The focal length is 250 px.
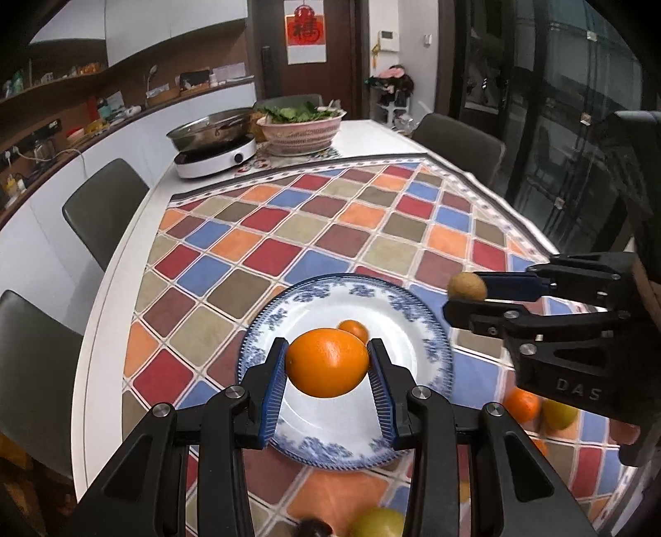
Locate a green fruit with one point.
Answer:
(378,523)

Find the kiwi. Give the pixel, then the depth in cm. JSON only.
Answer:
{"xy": [467, 286], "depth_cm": 13.1}

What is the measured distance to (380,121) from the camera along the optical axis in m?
1.857

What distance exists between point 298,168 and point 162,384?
1.780ft

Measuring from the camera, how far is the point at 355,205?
0.451m

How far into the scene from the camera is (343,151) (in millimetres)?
662

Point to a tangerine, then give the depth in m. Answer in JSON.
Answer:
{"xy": [521, 404], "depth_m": 0.169}

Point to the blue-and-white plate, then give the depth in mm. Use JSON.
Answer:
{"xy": [430, 331], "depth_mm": 257}

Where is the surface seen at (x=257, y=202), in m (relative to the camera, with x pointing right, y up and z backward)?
(-0.138, 0.156, -0.475)

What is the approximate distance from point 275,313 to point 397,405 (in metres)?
0.224

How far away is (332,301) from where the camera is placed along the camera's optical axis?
298 mm

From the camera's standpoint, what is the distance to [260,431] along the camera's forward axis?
65 millimetres

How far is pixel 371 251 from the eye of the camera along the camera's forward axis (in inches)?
14.30

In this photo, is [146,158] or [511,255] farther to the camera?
[146,158]

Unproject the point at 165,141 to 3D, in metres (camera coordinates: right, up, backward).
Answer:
(-1.142, 0.988, -1.324)

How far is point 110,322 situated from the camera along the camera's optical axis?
286 mm

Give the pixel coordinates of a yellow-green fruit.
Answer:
[559, 413]

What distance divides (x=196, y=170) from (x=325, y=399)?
0.626 metres

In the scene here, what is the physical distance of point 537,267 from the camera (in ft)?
0.391

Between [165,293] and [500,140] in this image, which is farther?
[500,140]

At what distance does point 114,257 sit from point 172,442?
54.0 centimetres

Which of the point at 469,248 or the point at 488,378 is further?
the point at 469,248
